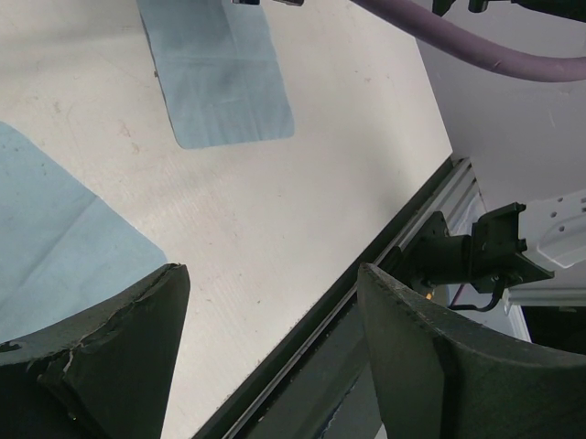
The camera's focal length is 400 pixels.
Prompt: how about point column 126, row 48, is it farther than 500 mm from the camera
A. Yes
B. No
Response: B

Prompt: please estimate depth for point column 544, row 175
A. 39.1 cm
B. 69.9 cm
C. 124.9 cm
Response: B

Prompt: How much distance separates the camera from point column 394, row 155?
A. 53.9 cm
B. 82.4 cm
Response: A

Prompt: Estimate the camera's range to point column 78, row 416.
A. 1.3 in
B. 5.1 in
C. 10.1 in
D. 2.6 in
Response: D

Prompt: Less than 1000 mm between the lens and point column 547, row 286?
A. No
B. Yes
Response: B

